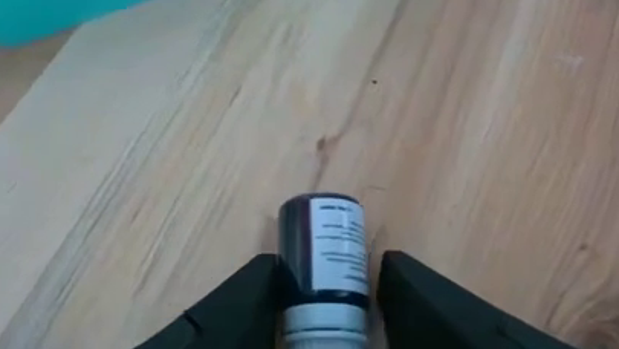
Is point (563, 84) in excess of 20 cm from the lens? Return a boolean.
False
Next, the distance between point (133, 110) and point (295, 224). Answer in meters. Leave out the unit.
0.060
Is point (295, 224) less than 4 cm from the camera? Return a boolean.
False
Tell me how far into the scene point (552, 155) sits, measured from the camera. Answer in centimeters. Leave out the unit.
11.0
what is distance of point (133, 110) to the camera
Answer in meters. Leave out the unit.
0.127
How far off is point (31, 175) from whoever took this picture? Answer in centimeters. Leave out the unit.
12.2
